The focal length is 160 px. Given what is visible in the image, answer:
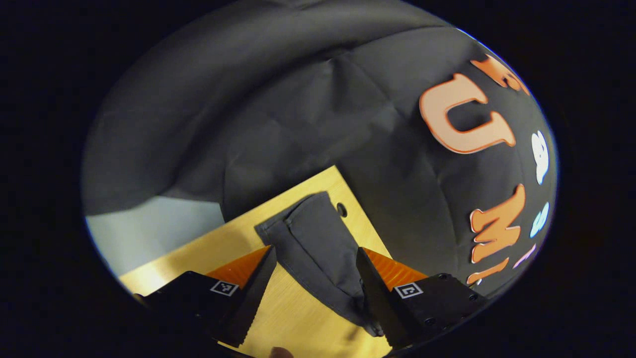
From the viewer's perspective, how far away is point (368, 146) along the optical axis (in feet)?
1.879

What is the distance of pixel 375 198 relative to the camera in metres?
0.628

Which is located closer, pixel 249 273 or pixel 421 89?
pixel 249 273

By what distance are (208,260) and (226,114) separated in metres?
0.445

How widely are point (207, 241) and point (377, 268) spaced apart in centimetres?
22.5

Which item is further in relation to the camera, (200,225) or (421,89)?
(200,225)

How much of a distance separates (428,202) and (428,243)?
23.5 centimetres

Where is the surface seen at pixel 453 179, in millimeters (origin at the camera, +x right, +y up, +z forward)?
(473, 11, 402)

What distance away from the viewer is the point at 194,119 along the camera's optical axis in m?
0.312

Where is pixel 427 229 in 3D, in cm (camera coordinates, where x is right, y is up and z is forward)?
(45.0, -22.2, 51.5)

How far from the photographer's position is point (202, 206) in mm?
736

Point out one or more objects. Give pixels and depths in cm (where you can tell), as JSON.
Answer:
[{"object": "pale floor", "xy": [154, 228]}, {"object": "jeans", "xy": [313, 238], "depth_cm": 35.1}]

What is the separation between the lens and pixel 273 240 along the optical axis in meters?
0.275

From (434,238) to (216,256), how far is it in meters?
0.737

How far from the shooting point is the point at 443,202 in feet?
1.465

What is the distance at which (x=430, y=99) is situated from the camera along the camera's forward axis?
0.386 m

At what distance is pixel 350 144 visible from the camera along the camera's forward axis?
606 millimetres

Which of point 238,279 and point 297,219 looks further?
point 297,219
